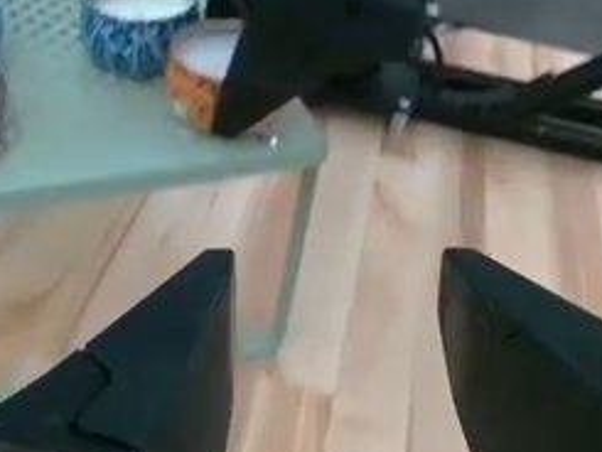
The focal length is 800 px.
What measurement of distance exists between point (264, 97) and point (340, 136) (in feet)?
1.07

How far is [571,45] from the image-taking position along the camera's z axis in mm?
2573

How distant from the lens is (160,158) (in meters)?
0.36

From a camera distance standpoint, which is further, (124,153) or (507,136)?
(507,136)

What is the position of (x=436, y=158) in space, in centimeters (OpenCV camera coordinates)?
(11.1, -5.7, 66.2)

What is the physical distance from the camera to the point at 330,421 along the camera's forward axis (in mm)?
484

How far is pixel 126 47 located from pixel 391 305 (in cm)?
27.0

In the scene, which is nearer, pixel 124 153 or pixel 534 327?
pixel 534 327

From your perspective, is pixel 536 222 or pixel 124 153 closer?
pixel 124 153

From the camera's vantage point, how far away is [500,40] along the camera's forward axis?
0.83 metres

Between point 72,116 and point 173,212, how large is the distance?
0.23m

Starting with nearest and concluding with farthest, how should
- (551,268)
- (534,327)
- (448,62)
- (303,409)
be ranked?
(534,327), (303,409), (551,268), (448,62)

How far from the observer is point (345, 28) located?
29.6 centimetres

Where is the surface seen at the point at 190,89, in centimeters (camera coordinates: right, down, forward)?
(-5.2, -6.4, 36.6)

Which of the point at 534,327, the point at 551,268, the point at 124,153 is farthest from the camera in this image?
the point at 551,268

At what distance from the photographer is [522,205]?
2.100 feet

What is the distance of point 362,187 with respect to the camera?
62.8 centimetres

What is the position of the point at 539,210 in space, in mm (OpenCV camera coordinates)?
(188, -14, 638)

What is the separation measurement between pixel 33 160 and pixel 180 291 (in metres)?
0.28

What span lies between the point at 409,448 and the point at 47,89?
0.29 m

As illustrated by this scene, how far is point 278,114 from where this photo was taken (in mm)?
403

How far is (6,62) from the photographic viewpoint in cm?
40.5

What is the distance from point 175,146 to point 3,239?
23.8cm
